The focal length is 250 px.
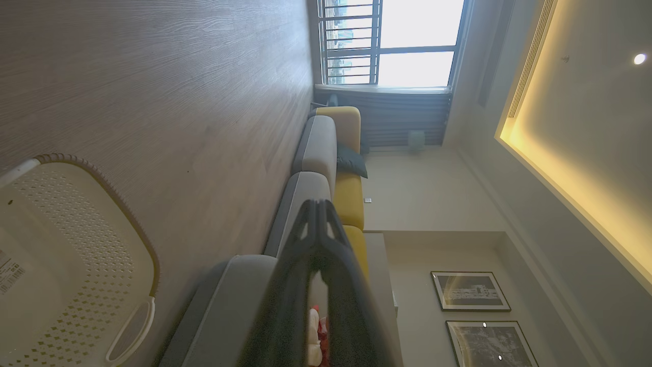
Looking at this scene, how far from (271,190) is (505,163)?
9.566 ft

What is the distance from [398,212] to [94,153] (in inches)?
107.07

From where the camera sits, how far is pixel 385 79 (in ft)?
13.437

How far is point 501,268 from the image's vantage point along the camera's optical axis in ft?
7.755

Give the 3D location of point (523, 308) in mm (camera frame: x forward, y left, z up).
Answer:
(2030, -1701, -1135)

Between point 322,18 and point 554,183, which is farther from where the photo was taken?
point 322,18

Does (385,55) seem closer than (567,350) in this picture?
No

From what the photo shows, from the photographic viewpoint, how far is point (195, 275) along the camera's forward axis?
0.800 metres

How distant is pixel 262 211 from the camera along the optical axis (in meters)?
1.438

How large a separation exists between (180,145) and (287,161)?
1303 millimetres

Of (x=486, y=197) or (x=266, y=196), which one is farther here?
(x=486, y=197)

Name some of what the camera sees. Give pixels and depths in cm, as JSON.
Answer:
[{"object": "basket", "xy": [66, 255], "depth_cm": 40.4}, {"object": "long sofa", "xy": [318, 153], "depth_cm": 220.5}]

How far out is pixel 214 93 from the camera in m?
0.935

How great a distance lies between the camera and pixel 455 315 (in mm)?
2035

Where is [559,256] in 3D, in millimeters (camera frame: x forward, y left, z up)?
(2136, -2122, -727)

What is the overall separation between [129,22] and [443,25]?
168.77 inches

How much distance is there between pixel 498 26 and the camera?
3142mm

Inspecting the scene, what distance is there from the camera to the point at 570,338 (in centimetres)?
169.1
